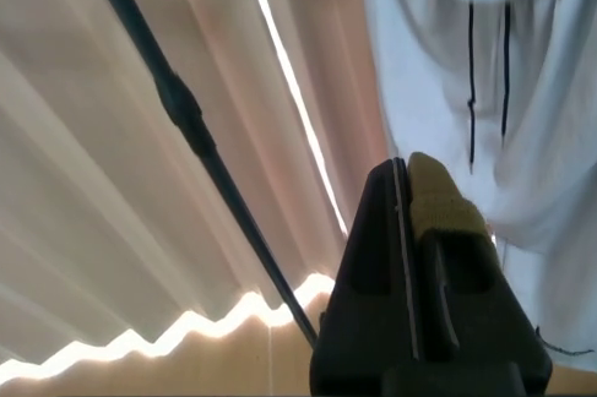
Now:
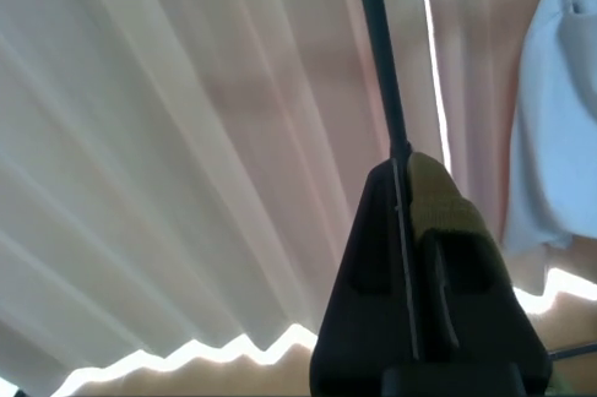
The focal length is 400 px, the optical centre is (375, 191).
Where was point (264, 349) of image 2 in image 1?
[152, 341]
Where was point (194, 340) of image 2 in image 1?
[75, 341]
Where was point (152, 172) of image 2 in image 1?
out of view
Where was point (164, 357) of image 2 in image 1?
[40, 363]
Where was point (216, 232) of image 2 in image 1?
[61, 213]
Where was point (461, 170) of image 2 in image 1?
[323, 131]
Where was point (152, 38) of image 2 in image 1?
out of view
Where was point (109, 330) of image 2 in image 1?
out of view
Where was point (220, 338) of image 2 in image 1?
[103, 336]
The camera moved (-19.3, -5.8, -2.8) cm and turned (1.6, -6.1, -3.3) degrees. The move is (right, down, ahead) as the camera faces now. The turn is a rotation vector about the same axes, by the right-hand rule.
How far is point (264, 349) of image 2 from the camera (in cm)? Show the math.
Same point in image 1: (152, 341)
Lens distortion: small
Without the rotation = (152, 341) rotated by (-1.6, 6.1, 3.3) degrees = (195, 334)
Parallax in x = 195 - 264 = -69 px
Pixels from centre = 195 - 375 = -180 px
Depth = (focal length × move right - pixels from centre × move ahead) / parallax = (400 × (-19.3) - (-180) × (-2.8)) / (-69) = (-7720 - 504) / (-69) = -8224 / (-69) = 119.2 cm
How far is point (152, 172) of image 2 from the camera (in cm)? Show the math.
Same point in image 1: out of view, so can't triangulate
Depth ≈ 74.4 cm
